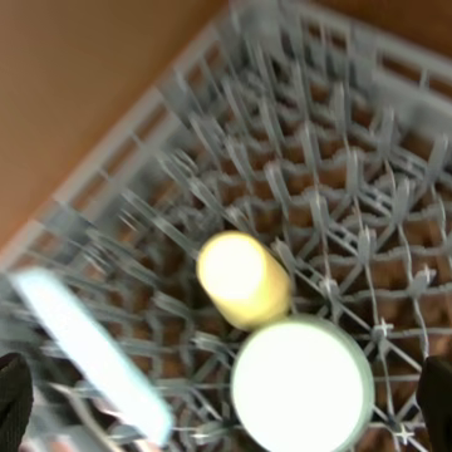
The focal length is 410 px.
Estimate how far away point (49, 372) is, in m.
0.454
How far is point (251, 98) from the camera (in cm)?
49.3
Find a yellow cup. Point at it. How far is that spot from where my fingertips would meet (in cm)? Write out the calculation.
Where the fingertips would meet: pixel (223, 374), depth: about 9.5 cm
Yellow cup: pixel (244, 278), depth: about 32.4 cm
Ahead = object depth - fingertip depth = 32.4 - 9.5 = 22.9 cm
Right of the fingertips: about 1.6 cm
Down from the fingertips: about 0.7 cm
Straight-line distance = sqrt(ahead^2 + right^2 + down^2) = sqrt(22.9^2 + 1.6^2 + 0.7^2) = 23.0 cm
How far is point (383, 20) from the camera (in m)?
0.515
